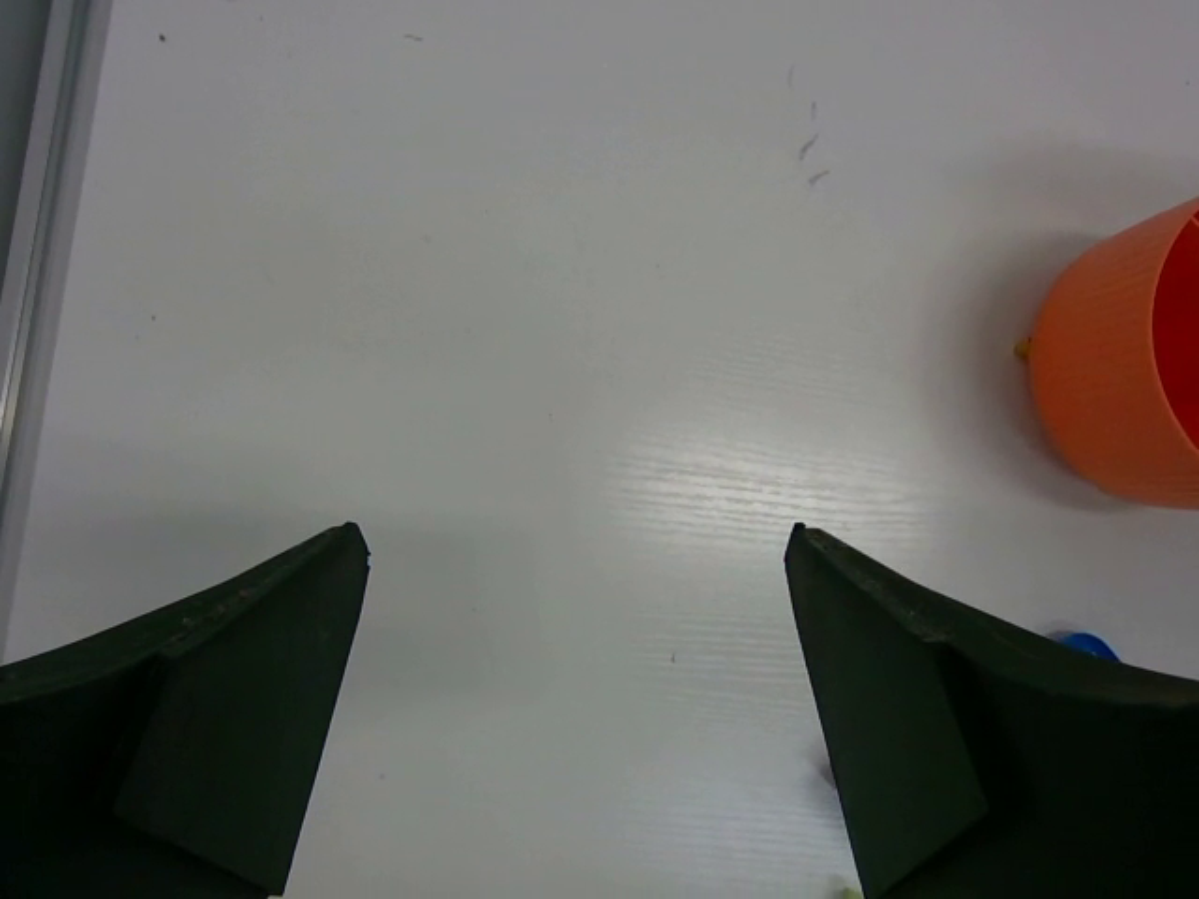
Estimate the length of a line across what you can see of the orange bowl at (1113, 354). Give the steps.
Physical size ≈ 12.5 cm
Edges: (1113, 236), (1113, 493)
Size in the image = 493 − 236 = 257 px
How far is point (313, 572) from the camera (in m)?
0.123
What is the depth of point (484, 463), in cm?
35.5
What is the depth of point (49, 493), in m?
0.328
